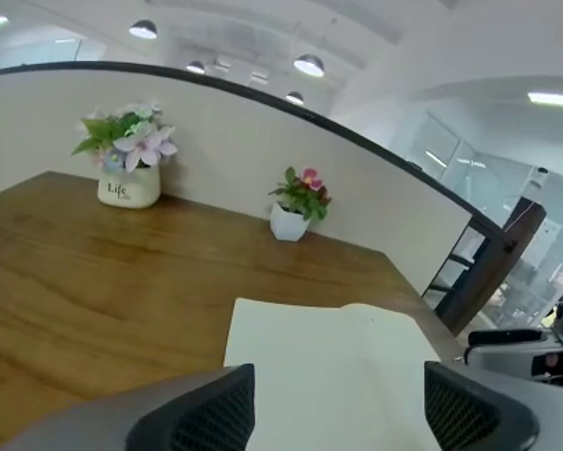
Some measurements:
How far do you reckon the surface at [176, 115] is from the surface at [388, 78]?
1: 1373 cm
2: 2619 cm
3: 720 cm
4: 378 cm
4

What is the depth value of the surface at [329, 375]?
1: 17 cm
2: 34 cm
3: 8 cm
1

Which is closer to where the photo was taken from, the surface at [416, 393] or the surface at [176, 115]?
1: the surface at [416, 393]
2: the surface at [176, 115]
1

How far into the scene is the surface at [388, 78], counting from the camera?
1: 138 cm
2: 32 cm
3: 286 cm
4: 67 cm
3

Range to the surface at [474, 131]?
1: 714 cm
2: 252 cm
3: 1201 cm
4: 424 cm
2

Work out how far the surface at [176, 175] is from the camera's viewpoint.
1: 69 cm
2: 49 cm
2

